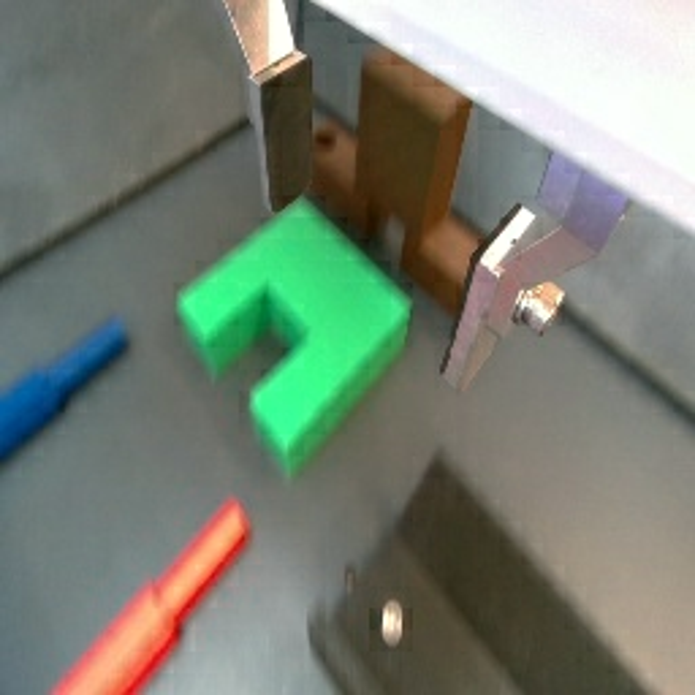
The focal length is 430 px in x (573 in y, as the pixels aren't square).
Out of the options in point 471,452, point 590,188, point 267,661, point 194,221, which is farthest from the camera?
point 194,221

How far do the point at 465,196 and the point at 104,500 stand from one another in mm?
290

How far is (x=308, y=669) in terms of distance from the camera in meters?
0.196

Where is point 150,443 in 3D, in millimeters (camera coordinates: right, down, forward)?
(-108, 40, 242)

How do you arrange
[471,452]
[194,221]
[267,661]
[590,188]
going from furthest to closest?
[194,221] > [471,452] > [267,661] > [590,188]

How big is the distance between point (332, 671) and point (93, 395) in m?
0.181

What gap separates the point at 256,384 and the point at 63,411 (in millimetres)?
113

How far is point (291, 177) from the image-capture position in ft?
0.552

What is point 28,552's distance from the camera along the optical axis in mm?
213

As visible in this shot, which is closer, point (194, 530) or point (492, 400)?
point (194, 530)

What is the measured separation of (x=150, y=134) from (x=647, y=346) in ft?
1.226

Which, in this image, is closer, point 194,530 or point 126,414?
point 194,530

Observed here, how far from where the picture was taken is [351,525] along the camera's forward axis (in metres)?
0.227

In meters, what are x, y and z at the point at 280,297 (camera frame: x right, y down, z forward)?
(-0.035, -0.024, 0.256)

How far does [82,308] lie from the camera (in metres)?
0.284

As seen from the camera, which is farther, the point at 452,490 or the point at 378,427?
the point at 378,427

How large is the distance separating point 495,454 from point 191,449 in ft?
0.576

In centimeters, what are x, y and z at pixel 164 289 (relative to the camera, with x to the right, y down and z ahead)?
(-12.1, -3.2, 29.3)

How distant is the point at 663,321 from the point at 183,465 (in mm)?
300

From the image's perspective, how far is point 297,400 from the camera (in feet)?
0.737

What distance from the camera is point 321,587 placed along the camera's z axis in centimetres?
21.2

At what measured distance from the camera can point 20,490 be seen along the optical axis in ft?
0.746

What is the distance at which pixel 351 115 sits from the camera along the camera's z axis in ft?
1.247
